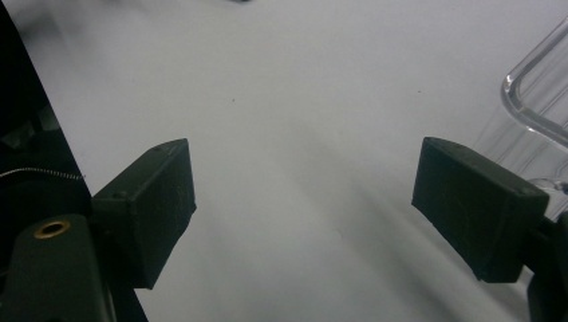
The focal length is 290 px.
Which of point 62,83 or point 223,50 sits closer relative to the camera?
point 223,50

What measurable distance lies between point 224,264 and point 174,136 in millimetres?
93

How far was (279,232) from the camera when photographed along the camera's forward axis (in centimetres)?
14.7

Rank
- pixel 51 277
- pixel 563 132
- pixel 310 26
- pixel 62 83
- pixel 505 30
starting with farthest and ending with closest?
pixel 62 83, pixel 310 26, pixel 505 30, pixel 563 132, pixel 51 277

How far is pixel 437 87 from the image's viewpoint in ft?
0.506

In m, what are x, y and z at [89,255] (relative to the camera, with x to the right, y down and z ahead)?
(-0.038, 0.018, 0.056)

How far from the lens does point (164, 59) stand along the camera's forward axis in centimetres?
22.9

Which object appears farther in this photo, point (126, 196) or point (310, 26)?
point (310, 26)

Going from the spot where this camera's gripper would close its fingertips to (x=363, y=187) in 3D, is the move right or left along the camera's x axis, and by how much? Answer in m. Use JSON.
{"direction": "right", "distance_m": 0.031}

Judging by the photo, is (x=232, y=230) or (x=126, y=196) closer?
(x=126, y=196)

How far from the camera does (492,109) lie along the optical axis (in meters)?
0.141

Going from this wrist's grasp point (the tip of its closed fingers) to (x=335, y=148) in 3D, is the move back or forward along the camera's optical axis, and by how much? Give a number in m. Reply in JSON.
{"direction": "forward", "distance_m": 0.045}

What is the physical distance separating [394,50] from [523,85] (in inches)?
2.60

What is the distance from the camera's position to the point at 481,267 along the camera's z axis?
0.075 meters

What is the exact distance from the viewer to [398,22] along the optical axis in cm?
17.9

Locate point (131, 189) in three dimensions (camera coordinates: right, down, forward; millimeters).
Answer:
(-36, 7, 69)

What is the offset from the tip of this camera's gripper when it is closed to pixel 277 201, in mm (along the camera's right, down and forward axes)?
(-12, 15, 42)

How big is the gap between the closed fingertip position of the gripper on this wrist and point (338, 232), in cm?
4.2

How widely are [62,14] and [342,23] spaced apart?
0.309 m

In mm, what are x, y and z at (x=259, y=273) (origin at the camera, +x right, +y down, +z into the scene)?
(-12, 55, 142)

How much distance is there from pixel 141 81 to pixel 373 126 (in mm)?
180

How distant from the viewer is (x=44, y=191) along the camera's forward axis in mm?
217

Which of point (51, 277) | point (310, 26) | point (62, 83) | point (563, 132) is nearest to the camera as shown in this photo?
point (51, 277)

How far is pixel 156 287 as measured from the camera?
6.10 inches

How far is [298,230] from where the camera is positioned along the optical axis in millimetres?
145

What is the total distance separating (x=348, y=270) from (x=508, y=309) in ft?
0.197

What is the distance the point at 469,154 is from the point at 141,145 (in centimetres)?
19.0
